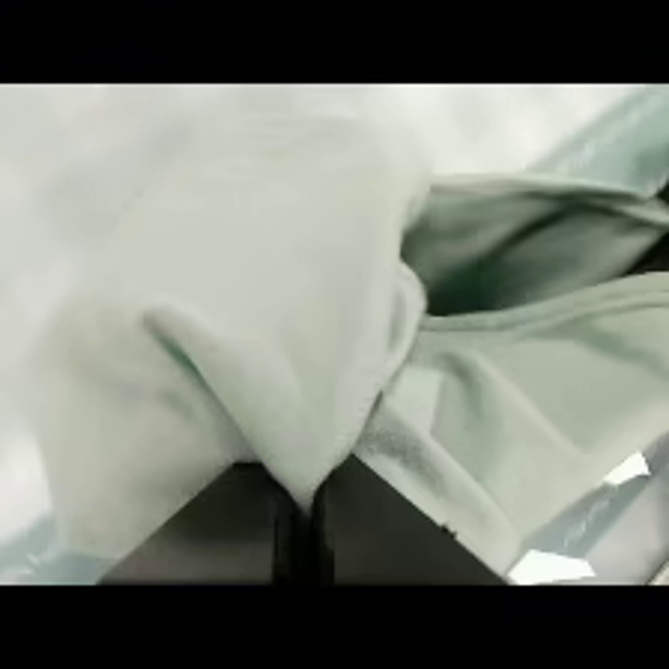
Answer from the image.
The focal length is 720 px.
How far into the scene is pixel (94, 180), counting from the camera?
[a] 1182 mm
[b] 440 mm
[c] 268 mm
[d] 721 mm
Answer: b
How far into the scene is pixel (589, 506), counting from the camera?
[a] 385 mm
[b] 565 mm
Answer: b
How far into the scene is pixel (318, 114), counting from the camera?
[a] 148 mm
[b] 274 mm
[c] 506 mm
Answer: c
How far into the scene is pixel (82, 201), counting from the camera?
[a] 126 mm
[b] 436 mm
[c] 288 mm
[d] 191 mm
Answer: b
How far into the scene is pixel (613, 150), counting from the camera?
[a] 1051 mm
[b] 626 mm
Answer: b
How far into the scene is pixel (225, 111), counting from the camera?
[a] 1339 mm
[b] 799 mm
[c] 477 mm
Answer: c
